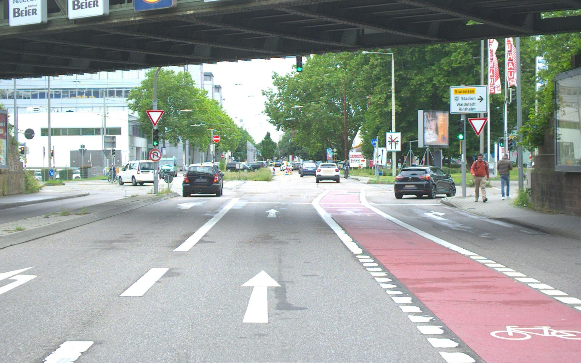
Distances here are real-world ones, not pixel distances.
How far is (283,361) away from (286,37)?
846 inches

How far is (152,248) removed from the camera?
1859cm

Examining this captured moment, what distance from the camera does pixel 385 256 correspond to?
17506 mm

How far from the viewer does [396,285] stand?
13.4 m

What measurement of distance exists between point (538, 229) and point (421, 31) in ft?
21.9

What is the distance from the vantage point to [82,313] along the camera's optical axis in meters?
10.6

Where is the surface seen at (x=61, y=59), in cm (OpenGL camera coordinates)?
(-821, 426, -3750)

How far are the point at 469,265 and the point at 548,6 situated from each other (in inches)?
472

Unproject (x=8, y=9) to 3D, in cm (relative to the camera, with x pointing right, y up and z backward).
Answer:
(-762, 455, -2827)

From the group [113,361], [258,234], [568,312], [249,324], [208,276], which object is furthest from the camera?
[258,234]

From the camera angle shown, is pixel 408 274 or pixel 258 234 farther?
pixel 258 234

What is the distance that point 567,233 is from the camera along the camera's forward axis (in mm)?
23687

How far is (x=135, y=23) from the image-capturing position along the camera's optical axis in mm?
25600

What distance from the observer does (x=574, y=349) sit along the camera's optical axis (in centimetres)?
872

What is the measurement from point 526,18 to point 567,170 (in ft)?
16.0

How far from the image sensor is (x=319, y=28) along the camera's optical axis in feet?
99.1

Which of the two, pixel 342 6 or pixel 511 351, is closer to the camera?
pixel 511 351

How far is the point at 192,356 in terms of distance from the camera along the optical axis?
8.29 m

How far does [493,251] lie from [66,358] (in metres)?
12.1

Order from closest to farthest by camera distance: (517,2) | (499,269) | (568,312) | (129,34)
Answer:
(568,312) → (499,269) → (517,2) → (129,34)

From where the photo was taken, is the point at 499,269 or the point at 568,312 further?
the point at 499,269

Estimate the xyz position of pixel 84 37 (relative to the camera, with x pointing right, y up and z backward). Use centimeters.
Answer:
(-601, 410, -3059)

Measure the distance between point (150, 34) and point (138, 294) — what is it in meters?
17.4
